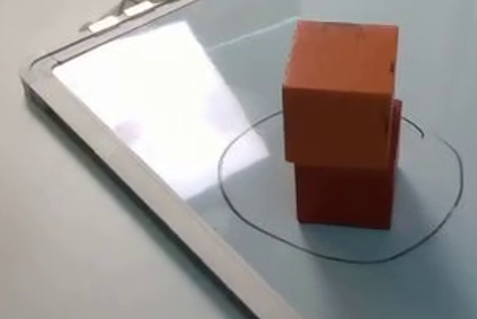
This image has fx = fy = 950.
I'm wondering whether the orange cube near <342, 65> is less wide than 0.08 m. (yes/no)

Yes.

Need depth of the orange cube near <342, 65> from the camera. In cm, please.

Around 44.2 cm.

